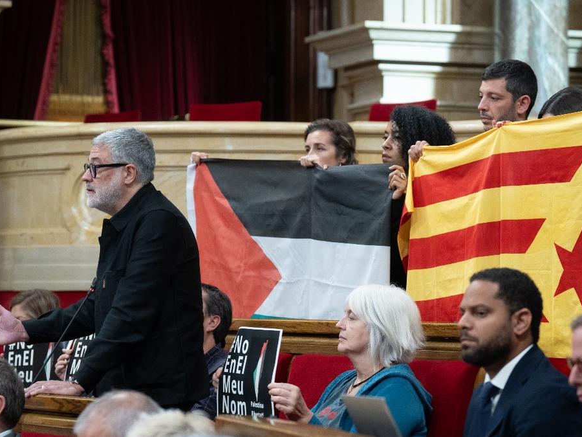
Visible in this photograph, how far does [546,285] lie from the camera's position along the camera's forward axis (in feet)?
13.6

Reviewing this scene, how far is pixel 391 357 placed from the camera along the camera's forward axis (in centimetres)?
378

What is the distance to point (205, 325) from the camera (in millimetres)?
4588

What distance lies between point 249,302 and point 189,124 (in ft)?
7.42

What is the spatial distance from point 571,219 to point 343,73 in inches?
242

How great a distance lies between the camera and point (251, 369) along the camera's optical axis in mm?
4011

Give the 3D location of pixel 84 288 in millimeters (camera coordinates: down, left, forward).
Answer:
(434, 1284, 7858)

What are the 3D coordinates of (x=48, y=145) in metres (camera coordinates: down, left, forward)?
(-0.46, 1.54, 8.03)

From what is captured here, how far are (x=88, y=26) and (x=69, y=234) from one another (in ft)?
15.1

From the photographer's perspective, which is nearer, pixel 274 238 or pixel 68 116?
pixel 274 238

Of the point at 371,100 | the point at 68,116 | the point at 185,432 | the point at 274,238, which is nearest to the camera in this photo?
the point at 185,432

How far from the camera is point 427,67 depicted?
945 cm

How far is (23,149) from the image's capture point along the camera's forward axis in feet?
26.8

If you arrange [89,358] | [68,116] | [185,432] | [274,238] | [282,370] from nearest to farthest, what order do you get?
1. [185,432]
2. [89,358]
3. [282,370]
4. [274,238]
5. [68,116]

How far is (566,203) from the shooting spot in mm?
4152

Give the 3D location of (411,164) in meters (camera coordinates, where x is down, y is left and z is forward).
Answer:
(-0.21, -0.46, 4.83)

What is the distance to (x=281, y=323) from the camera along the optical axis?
186 inches

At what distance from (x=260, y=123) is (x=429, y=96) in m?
2.13

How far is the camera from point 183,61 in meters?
12.3

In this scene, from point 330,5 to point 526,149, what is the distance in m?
7.01

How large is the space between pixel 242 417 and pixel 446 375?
39.6 inches

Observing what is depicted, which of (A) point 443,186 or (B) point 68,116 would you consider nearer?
(A) point 443,186
